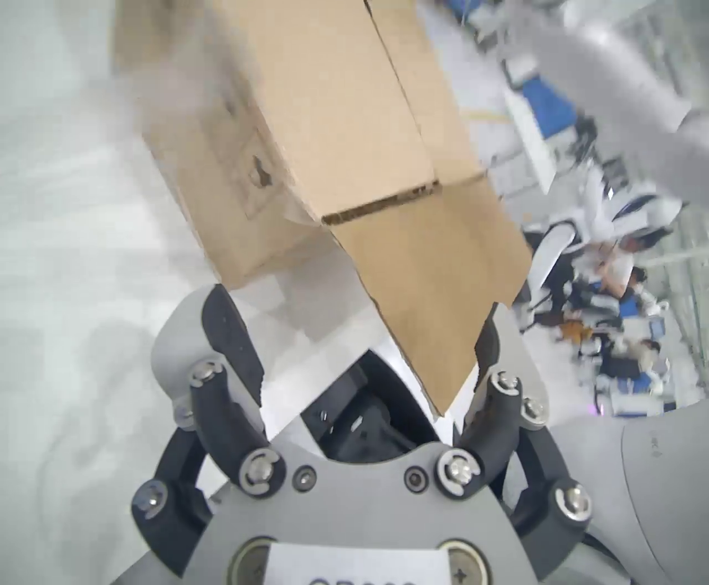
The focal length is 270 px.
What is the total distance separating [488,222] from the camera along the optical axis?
26.8cm

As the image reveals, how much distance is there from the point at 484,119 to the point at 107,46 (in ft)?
13.673

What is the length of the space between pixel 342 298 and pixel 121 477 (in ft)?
0.834

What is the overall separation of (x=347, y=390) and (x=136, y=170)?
65.9cm

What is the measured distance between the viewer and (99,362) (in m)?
0.180

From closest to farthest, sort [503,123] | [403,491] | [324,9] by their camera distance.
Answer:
[403,491], [324,9], [503,123]

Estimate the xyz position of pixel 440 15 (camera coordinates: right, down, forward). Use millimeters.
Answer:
(984, -3519, 3104)

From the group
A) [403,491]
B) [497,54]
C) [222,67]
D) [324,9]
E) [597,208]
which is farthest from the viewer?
[497,54]

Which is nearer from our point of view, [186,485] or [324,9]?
[186,485]

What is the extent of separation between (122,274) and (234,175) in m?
0.133

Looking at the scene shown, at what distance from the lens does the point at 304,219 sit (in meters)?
0.132

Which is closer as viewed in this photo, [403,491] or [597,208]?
[403,491]

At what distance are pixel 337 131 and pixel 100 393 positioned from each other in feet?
0.784

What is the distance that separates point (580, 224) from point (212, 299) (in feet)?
6.877

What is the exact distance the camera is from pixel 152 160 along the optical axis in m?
0.226

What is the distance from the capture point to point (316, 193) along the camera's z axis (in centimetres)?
13.2

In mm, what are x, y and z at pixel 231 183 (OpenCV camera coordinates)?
(-80, -68, 160)

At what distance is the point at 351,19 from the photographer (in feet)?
0.563

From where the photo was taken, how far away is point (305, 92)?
5.42 inches

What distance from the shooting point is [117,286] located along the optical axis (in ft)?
0.640

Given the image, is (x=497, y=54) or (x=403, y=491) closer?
(x=403, y=491)

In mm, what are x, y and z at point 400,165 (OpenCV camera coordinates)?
(27, -88, 181)

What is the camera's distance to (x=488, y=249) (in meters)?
0.246
